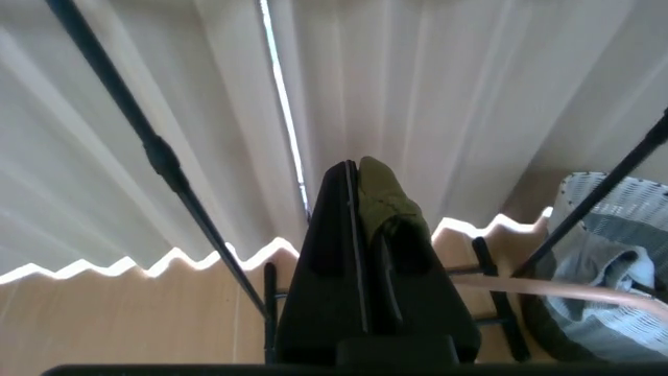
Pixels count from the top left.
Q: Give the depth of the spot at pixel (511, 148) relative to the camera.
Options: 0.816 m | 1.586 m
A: 0.816 m
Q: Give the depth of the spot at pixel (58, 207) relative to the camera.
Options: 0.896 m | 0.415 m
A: 0.896 m
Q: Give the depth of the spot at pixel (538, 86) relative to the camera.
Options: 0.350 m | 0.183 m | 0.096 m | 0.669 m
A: 0.669 m
